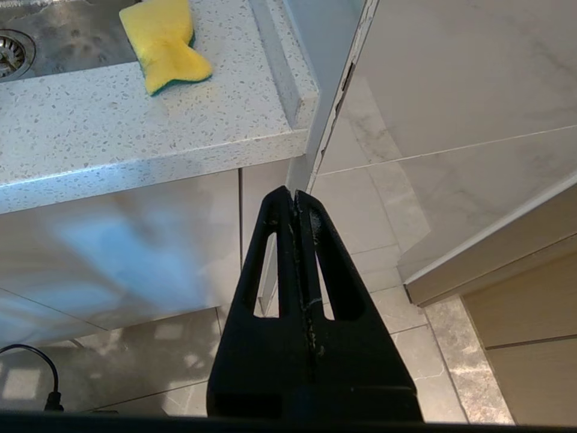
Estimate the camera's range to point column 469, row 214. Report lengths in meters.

0.648 meters

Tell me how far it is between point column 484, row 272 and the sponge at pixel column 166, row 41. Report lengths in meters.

0.744 meters

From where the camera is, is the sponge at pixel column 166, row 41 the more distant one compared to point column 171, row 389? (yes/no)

no

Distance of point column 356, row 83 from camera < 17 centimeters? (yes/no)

no

